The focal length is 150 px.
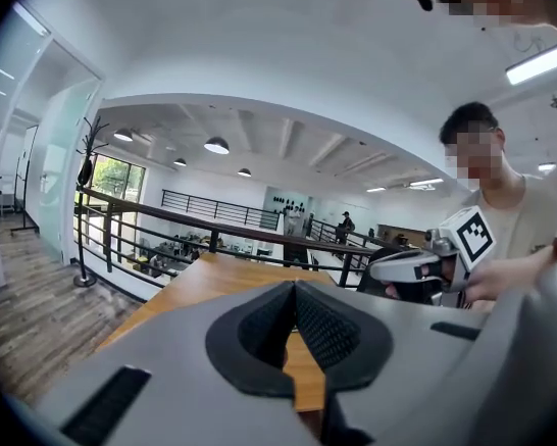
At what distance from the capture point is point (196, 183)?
286.41 inches

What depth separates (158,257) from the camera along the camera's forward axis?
5.06 metres

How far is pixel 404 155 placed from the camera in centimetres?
141.2

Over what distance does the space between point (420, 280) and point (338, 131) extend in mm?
1691

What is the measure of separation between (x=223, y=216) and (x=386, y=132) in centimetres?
747.7

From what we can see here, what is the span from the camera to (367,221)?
7.49 metres

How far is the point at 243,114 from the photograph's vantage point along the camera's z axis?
157.06 inches

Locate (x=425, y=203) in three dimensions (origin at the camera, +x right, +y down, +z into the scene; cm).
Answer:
(614.0, -71.2, 473.9)

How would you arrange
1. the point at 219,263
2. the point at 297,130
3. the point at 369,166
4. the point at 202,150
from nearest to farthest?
the point at 219,263
the point at 297,130
the point at 369,166
the point at 202,150

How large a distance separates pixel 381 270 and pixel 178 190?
354.33 inches

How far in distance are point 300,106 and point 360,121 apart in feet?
2.10

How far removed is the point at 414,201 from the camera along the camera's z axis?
526.4 cm

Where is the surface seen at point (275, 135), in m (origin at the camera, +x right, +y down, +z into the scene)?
(-0.141, -3.130, 5.000)

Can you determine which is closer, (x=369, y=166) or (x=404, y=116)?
(x=404, y=116)

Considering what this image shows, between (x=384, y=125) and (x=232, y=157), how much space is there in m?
6.87

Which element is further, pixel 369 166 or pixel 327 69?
pixel 369 166

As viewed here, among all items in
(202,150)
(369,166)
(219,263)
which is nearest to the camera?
(219,263)

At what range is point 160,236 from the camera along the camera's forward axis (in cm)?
135.7

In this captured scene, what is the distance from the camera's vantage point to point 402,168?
14.794 feet

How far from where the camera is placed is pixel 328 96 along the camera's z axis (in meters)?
1.19

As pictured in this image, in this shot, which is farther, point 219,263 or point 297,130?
point 297,130

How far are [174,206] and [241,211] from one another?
3.55 m

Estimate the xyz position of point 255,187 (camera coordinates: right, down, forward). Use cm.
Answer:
(-116.3, -177.3, 753.9)
